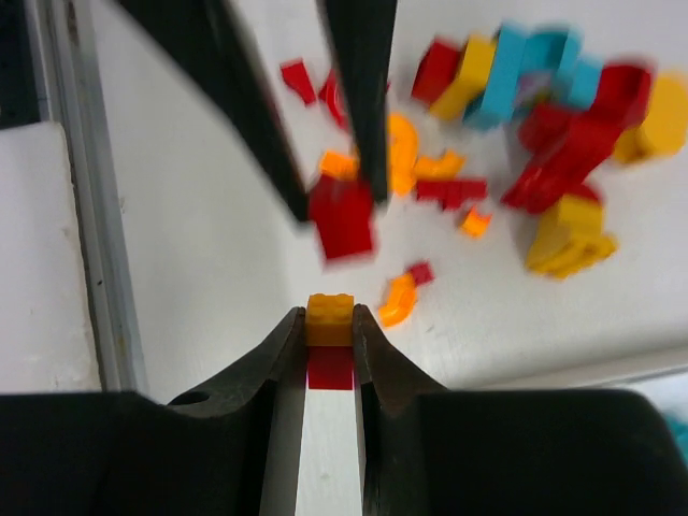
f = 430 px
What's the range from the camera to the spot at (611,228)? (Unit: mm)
Approximately 327 millimetres.
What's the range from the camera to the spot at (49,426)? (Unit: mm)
Approximately 33 millimetres.
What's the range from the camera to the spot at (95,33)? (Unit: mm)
Approximately 339 millimetres.
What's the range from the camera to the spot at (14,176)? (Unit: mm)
Approximately 321 millimetres.
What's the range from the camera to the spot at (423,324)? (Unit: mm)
Approximately 316 millimetres.
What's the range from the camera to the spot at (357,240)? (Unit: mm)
Approximately 115 millimetres.
